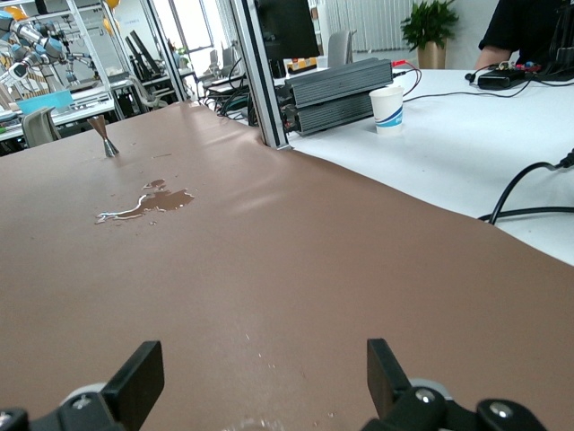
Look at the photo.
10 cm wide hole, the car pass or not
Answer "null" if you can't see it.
null
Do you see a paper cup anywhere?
Yes
